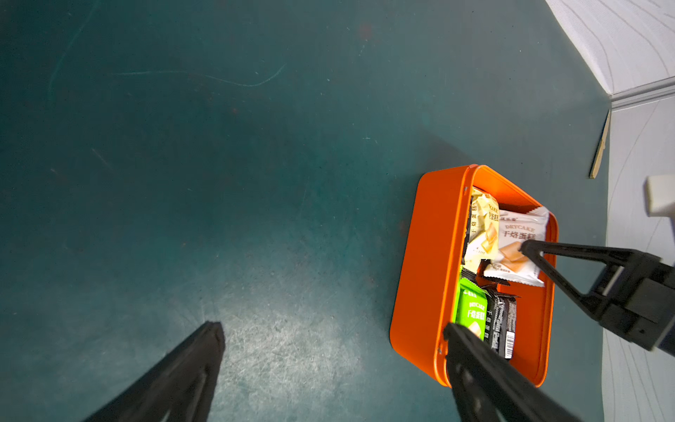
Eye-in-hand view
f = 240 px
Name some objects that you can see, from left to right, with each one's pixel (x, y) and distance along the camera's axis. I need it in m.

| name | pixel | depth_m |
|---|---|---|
| orange plastic box | [424, 304] | 0.207 |
| green snack packet | [471, 302] | 0.236 |
| yellow snack packet | [483, 230] | 0.249 |
| black snack packet | [499, 336] | 0.262 |

